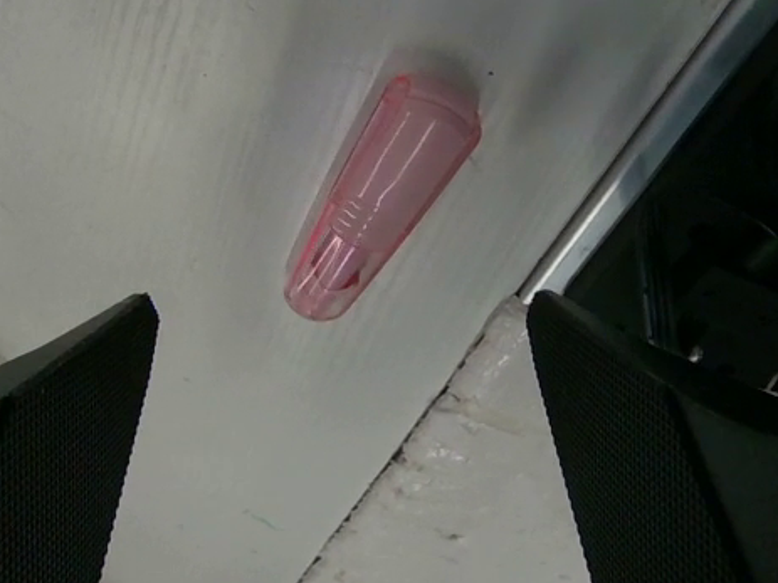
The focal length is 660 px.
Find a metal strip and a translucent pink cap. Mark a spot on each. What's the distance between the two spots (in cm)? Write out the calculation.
Metal strip: pixel (709, 91), depth ≈ 16.1 cm
Translucent pink cap: pixel (378, 197), depth ≈ 17.7 cm
Difference in the image plane ≈ 8.5 cm
Depth difference = 17.7 - 16.1 = 1.6 cm
Distance = √(difference in the image plane² + depth difference²) = √(8.5² + 1.6²) = 8.6 cm
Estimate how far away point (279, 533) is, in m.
0.297
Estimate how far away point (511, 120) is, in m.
0.173
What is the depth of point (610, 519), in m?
0.105
